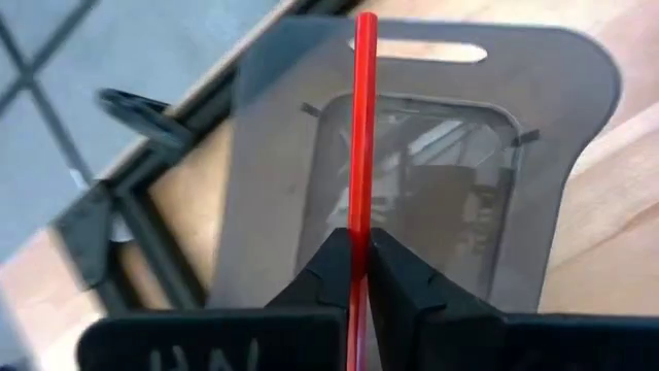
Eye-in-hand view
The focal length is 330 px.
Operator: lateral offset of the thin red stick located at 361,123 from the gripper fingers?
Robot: left: 2mm
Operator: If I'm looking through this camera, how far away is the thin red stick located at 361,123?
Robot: 93mm
